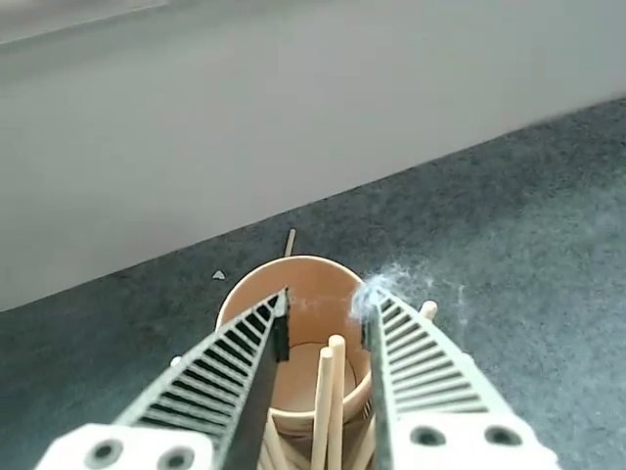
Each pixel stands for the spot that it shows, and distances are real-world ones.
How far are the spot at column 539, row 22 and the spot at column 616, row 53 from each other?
14.8 centimetres
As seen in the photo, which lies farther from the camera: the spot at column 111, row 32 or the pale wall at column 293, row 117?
the pale wall at column 293, row 117
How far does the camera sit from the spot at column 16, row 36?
26.0 centimetres
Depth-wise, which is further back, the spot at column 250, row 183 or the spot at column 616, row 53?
the spot at column 616, row 53
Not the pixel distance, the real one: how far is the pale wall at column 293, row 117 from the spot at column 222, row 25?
10.3 centimetres
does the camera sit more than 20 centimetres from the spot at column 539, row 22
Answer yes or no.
yes
